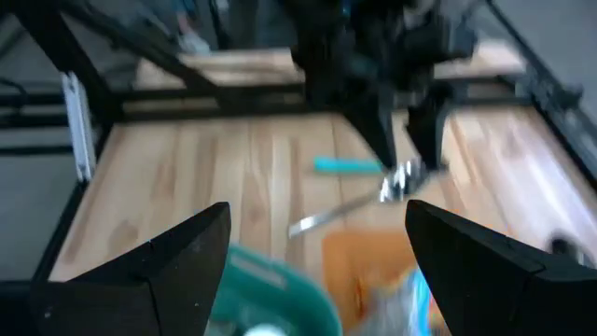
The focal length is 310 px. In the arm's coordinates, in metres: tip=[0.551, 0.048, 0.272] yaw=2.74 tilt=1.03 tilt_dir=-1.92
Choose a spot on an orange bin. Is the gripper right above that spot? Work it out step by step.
Orange bin: pixel (374, 261)
Going straight down, the gripper lands at: (329, 321)
Error right in the picture ≈ 0.062 m
Error up in the picture ≈ 0.089 m
Picture right, in the arm's axes = (cos(yaw), sin(yaw)) = (cos(2.74), sin(2.74)) = (-0.920, 0.391)
Picture up, in the arm's axes = (-sin(yaw), cos(yaw)) = (-0.391, -0.920)
Move = error right * picture right + error up * picture up = 0.062 * (-0.920, 0.391) + 0.089 * (-0.391, -0.920) = (-0.092, -0.058) m
New position = tip + move = (0.551, 0.048) + (-0.092, -0.058) = (0.459, -0.010) m
Length of the move = sqrt((-0.092)^2 + (-0.058)^2) = 0.109 m
Lined up (within 0.02 m)? 0.109 >= 0.02, so no
